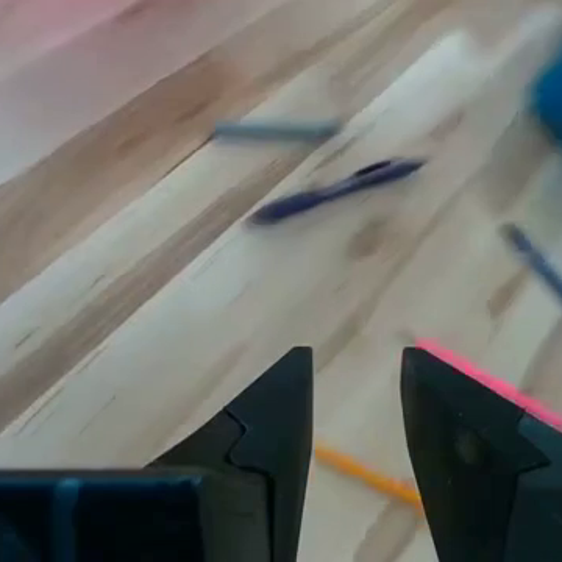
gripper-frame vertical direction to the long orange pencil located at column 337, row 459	down
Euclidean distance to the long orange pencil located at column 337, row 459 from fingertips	20.4 cm
